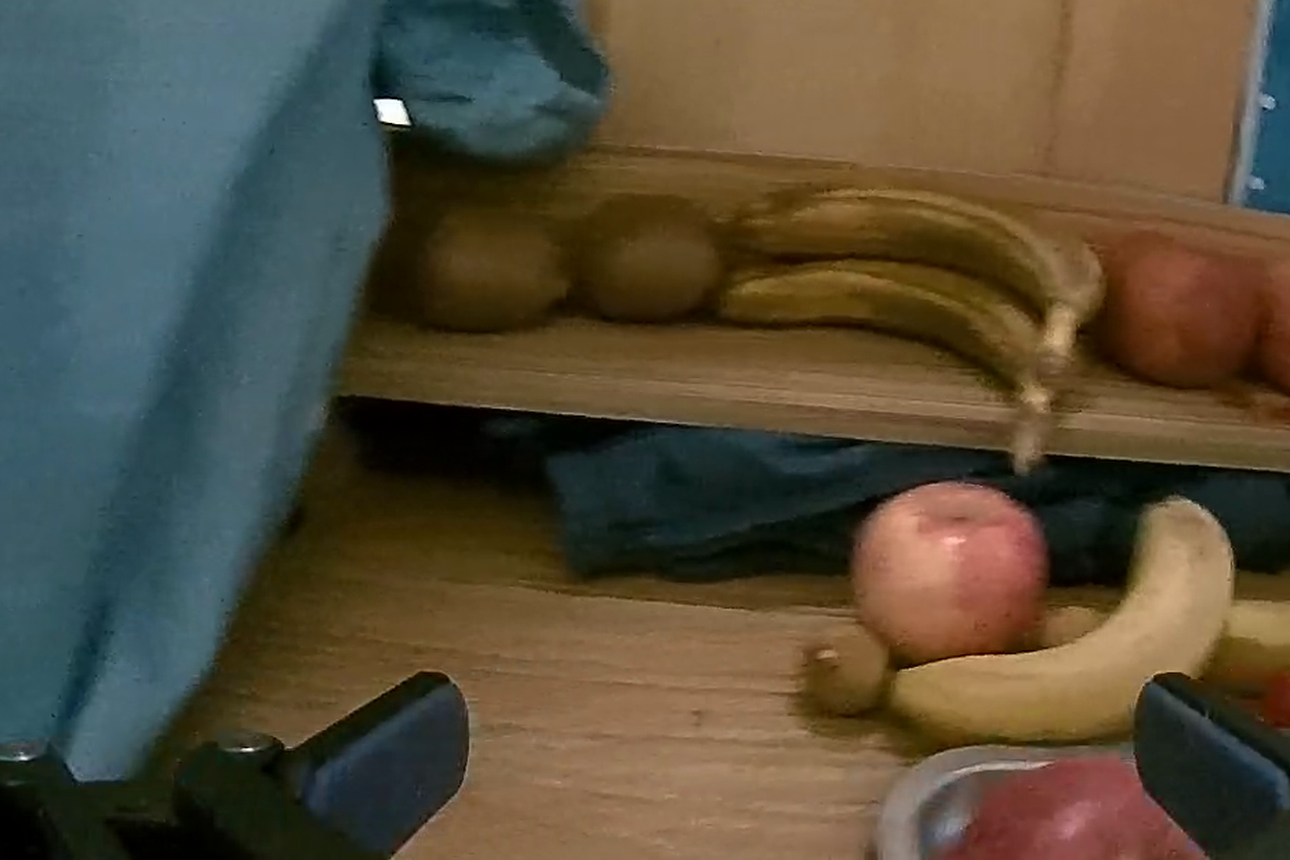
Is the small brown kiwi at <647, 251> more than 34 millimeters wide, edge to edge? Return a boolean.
True
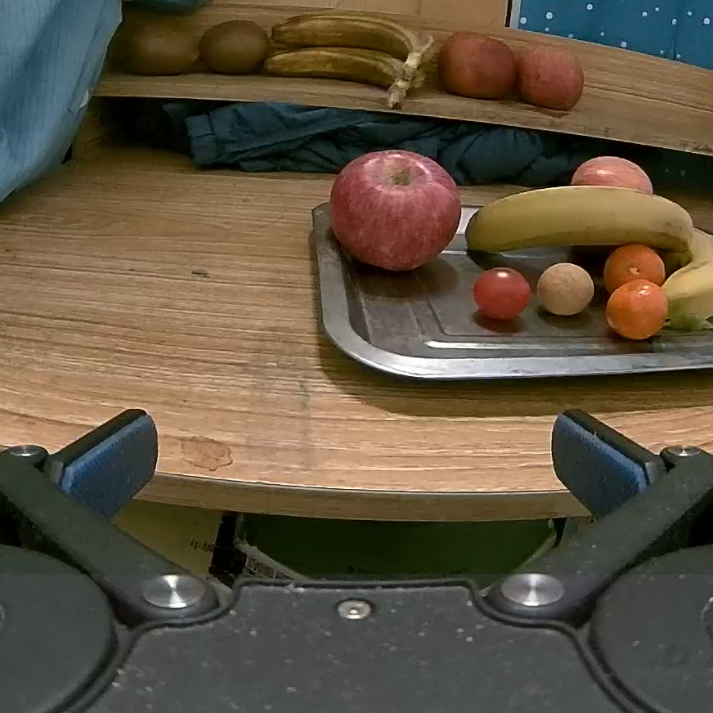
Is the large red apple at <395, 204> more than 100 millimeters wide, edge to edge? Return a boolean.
False
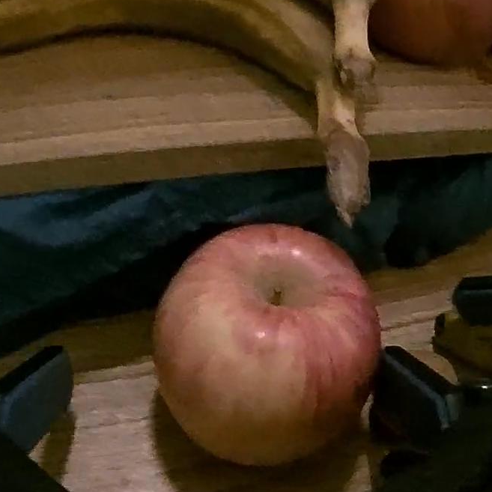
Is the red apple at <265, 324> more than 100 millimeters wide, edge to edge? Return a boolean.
False
